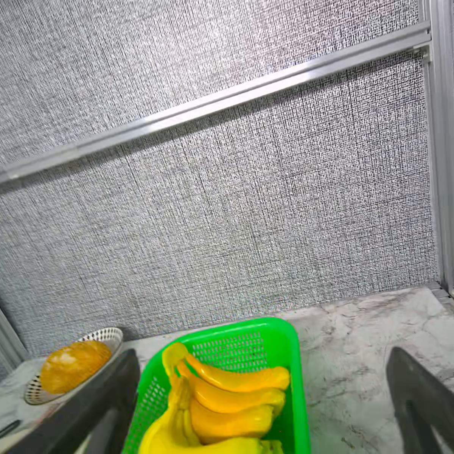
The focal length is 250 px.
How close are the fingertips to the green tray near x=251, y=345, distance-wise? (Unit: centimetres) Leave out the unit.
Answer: 39.7
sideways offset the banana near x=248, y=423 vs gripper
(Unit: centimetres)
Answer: left by 2.1
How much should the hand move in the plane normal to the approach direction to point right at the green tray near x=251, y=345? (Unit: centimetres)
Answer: left by 2.5; down by 30.4
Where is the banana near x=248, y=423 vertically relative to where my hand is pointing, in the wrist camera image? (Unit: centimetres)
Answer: down by 27.3
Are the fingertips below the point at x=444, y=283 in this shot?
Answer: yes
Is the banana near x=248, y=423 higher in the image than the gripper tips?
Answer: no
